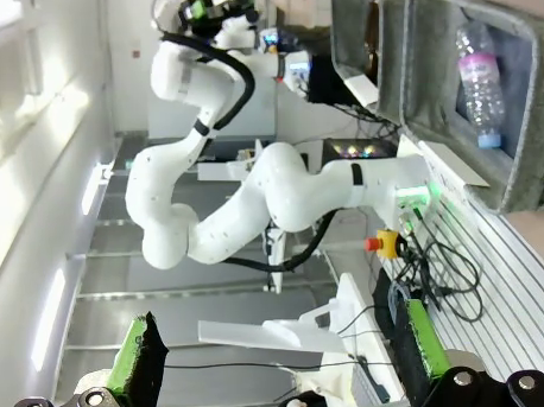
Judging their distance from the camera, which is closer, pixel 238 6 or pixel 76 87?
pixel 238 6

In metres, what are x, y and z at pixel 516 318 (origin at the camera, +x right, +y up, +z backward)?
(0.438, -0.203, -0.671)

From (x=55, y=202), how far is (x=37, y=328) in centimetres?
114.2

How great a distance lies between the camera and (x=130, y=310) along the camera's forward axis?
11.202ft

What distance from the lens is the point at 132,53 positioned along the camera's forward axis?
500.5cm

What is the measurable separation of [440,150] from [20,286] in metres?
3.020

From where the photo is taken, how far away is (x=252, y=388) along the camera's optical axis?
2.910m

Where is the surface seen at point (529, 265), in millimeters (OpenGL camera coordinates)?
(433, -101, -635)

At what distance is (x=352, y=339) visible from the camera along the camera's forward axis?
1210 mm

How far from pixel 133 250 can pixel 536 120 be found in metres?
3.994

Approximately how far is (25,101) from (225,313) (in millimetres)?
2351

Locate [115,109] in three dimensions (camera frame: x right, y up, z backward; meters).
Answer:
(-1.962, 1.192, -5.140)

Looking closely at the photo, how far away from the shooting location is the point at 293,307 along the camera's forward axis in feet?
11.548

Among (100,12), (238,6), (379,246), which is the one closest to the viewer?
(238,6)

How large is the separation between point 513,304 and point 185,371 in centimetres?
276.8

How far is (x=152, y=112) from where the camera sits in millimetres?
5179

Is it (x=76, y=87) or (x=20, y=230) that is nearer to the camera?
(x=20, y=230)

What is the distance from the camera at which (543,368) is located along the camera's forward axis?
1.913 ft

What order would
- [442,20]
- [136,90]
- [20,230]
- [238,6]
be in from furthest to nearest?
[136,90] > [20,230] > [238,6] > [442,20]

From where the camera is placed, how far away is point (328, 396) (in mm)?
1334

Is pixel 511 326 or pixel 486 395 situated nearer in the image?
pixel 486 395

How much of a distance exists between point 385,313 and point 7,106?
2867 millimetres

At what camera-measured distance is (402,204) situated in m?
1.012
